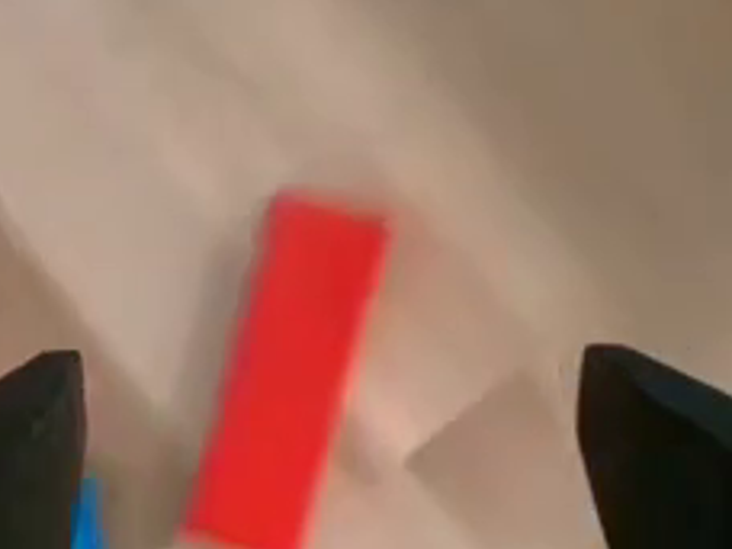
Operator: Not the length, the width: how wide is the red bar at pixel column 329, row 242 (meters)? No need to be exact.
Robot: Approximately 0.03 meters.
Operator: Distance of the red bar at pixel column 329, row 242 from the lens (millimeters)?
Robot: Somewhere near 254 millimeters.
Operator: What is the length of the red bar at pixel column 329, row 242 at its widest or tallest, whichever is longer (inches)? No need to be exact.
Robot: My estimate is 3 inches.
